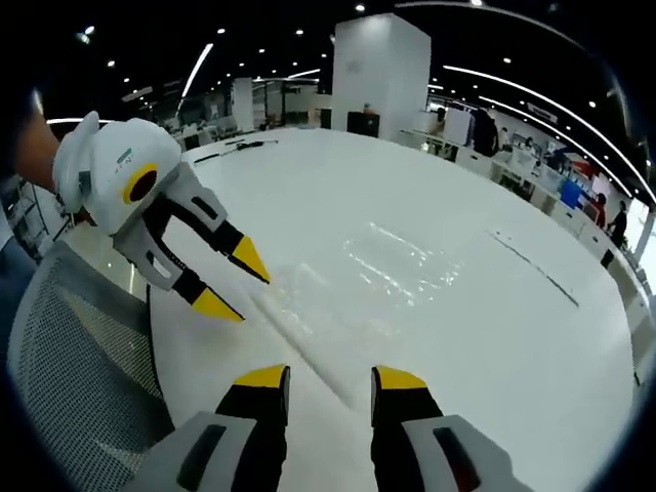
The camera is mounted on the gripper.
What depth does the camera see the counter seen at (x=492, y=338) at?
Maybe 19.1 cm.
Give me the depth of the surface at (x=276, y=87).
396.2 cm from the camera.
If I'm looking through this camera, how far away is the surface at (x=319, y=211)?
Close to 38.9 cm.
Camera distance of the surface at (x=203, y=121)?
I'd say 361.6 cm.
